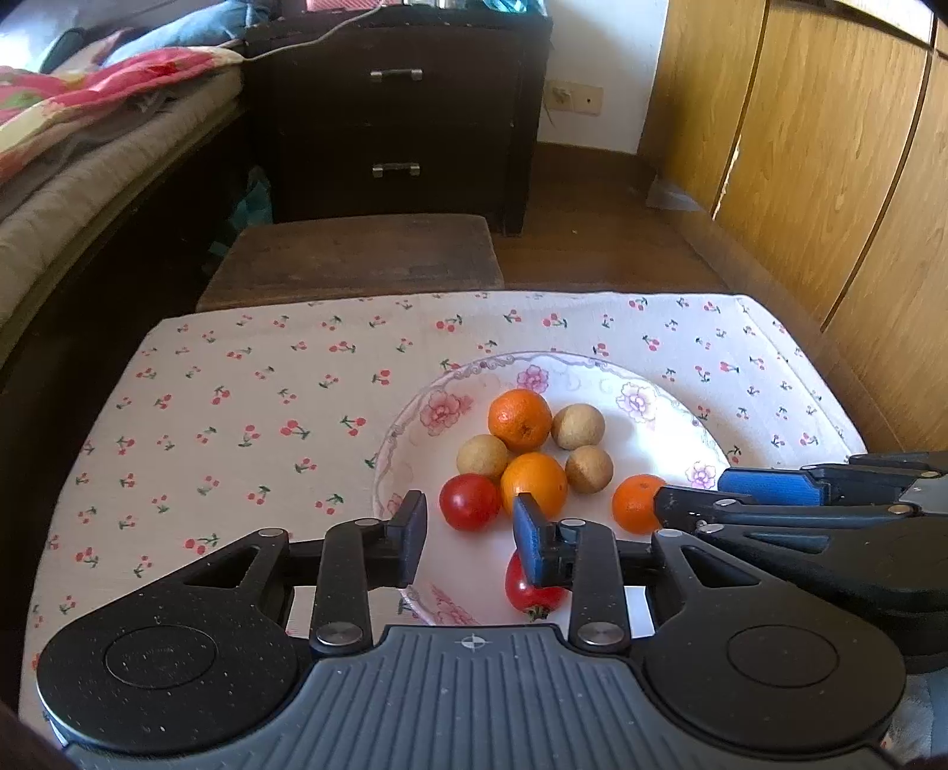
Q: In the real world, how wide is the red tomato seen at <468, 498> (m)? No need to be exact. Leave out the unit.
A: 0.03
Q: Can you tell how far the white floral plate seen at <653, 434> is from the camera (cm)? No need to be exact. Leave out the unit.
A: 25
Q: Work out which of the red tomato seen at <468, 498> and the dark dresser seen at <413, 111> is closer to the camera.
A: red tomato
